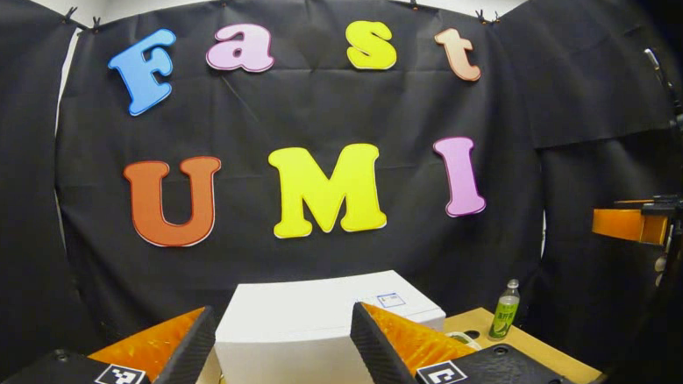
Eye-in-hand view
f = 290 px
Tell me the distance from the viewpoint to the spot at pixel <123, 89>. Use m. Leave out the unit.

0.626

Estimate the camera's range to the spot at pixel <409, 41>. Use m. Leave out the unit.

0.913

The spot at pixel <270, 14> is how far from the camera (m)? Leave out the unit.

0.797

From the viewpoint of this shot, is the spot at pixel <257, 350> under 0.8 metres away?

yes

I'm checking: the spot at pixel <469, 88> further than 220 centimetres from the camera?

no

